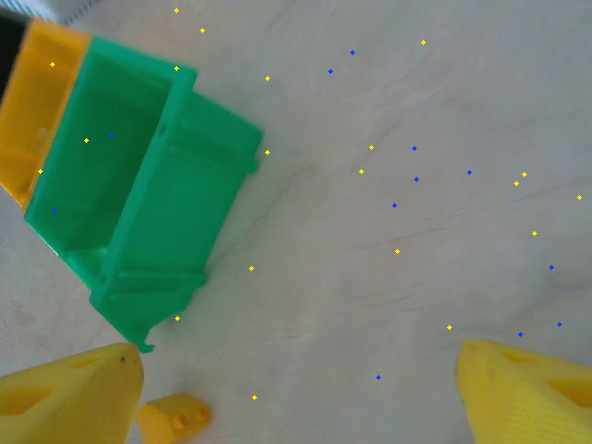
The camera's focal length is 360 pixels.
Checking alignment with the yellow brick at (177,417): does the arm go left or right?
Left.
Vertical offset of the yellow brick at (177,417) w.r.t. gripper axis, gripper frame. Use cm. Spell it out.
Down fourteen centimetres.
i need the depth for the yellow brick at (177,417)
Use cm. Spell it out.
Twenty-three centimetres.
